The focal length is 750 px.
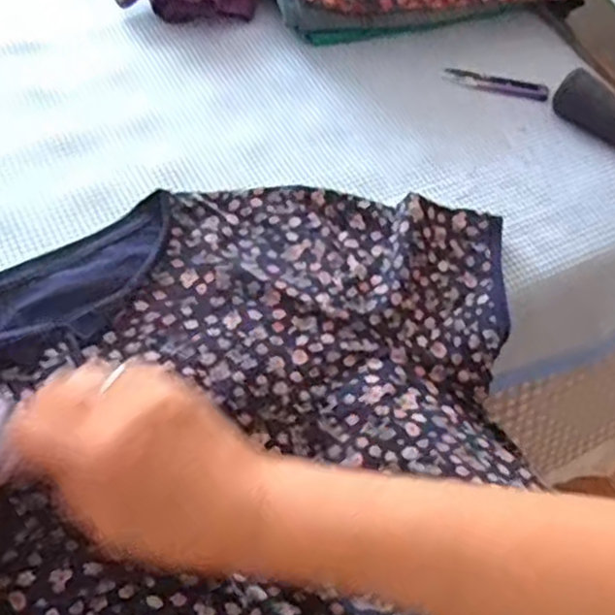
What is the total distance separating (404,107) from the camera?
2.259 ft

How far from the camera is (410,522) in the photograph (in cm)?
33.5

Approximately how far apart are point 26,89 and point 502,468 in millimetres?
496

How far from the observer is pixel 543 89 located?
70.5 centimetres

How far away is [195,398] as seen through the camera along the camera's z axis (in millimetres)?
375

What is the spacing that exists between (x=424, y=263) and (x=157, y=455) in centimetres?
29.7

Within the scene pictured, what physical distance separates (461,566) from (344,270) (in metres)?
0.28

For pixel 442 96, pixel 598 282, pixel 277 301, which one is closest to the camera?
pixel 277 301

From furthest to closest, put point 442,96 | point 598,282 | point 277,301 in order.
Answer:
point 442,96 → point 598,282 → point 277,301

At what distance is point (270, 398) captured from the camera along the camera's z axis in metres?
0.51

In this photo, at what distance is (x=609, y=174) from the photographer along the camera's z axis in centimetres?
64.5

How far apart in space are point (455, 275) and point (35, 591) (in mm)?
351

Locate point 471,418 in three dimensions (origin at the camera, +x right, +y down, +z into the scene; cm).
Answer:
(11.7, 7.9, 52.6)

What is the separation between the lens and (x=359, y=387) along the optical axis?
513 millimetres

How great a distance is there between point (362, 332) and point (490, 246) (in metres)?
0.13

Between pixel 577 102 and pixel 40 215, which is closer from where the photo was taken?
pixel 40 215

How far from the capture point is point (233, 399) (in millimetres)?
505

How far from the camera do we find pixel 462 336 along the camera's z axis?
53.2cm

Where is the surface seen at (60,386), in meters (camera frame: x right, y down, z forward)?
(-0.116, 0.037, 0.362)

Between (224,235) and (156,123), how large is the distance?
14.4cm

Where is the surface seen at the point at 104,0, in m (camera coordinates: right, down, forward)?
(-0.197, -0.299, 0.742)

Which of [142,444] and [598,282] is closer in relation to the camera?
[142,444]
